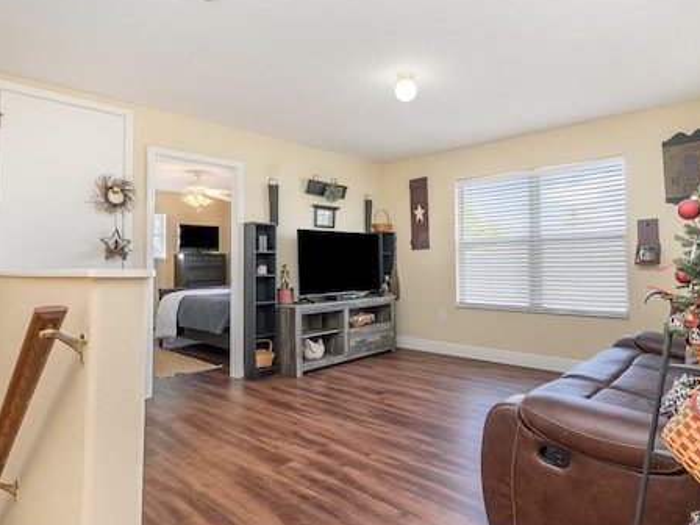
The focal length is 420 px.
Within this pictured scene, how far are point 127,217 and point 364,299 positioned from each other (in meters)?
2.56

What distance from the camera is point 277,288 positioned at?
4.76 m

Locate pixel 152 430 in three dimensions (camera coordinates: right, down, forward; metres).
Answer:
(-1.34, 1.15, 3.16)

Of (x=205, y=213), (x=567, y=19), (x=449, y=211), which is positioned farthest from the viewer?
(x=205, y=213)

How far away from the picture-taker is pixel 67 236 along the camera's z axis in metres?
3.55

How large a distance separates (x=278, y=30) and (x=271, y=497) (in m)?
2.53

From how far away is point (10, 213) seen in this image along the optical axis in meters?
3.32

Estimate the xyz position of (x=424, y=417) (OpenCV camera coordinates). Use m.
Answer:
(0.56, 1.12, 3.09)

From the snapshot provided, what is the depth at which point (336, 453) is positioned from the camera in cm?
260

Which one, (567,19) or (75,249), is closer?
(567,19)

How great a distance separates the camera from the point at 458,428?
2.86m

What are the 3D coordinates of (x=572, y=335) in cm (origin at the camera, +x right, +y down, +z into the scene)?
(224, 73, 406)

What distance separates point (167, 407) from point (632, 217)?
4.37 m

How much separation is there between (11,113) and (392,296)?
3954mm

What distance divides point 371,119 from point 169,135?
6.12ft

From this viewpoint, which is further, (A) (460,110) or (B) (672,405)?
(A) (460,110)

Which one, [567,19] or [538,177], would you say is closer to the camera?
[567,19]

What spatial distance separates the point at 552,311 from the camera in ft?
13.8

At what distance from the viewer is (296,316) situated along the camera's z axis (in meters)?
4.44

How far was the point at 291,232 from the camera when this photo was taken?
4.98 m

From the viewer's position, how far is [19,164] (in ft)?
11.0

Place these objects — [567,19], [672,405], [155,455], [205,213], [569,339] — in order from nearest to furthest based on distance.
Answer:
1. [672,405]
2. [567,19]
3. [155,455]
4. [569,339]
5. [205,213]

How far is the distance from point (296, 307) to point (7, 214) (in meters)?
2.36
